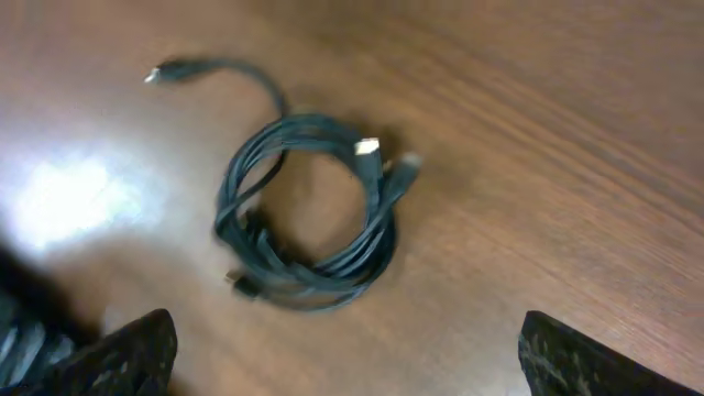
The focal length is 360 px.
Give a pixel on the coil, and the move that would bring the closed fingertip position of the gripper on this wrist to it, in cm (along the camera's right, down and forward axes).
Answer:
(319, 292), offset (-2.2, 3.7, 17.7)

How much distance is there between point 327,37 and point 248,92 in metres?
0.081

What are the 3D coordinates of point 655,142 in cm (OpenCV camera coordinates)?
(20.9, -3.7, 24.1)

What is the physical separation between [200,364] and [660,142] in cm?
38.1

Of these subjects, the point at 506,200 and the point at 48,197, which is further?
the point at 48,197

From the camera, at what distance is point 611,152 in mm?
245

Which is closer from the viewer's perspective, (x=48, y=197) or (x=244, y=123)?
(x=244, y=123)

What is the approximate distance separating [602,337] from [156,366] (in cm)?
27.0

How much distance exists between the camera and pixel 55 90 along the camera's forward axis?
0.343 meters

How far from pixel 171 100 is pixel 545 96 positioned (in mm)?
307

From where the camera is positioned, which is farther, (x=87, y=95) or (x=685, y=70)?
(x=87, y=95)

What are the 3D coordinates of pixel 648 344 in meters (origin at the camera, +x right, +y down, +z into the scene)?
(0.197, 0.097, 0.232)

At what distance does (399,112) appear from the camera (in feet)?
0.907

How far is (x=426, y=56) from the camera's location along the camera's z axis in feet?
0.905

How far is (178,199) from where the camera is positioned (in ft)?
1.009

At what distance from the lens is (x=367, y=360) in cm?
26.6

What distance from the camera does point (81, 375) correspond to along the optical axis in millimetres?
63

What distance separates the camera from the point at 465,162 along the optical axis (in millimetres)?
264
